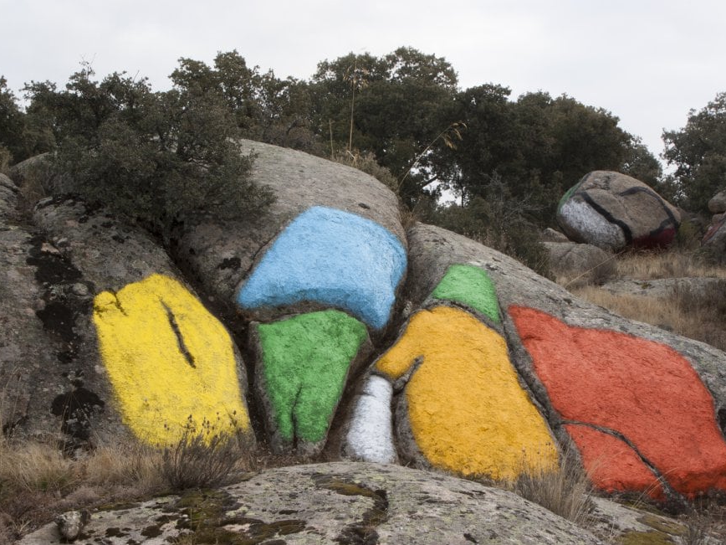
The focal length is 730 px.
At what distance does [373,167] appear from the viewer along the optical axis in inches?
563

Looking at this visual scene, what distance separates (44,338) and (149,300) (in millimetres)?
1235

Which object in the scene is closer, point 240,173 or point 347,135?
point 240,173

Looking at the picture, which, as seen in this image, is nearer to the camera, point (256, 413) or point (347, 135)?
point (256, 413)

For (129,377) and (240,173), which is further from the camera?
(240,173)

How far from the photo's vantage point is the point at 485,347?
28.0 feet

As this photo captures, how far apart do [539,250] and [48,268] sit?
10256 millimetres

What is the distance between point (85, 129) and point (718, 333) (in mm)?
10648

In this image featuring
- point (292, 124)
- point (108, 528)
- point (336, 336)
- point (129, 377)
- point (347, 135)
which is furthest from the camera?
point (347, 135)

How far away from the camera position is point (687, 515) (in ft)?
24.3

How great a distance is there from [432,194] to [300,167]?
1621 cm

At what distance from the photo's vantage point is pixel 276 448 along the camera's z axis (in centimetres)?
701

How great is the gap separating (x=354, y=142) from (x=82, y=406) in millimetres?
20394

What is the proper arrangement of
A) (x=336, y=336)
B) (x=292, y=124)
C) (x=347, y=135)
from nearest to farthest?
(x=336, y=336) → (x=292, y=124) → (x=347, y=135)

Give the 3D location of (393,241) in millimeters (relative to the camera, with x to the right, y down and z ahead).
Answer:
(428, -433, 10150)

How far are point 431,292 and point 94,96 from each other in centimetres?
488

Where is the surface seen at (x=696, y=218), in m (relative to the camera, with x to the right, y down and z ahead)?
(11.57, -1.86, 24.97)

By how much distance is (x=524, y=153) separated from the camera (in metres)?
26.1

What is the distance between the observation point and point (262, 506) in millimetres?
4165

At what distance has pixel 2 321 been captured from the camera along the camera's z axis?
672 centimetres

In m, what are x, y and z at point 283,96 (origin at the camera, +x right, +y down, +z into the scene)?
(-1.90, -4.22, 17.48)

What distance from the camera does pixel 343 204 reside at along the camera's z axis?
10.4m

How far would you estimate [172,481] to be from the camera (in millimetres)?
4474
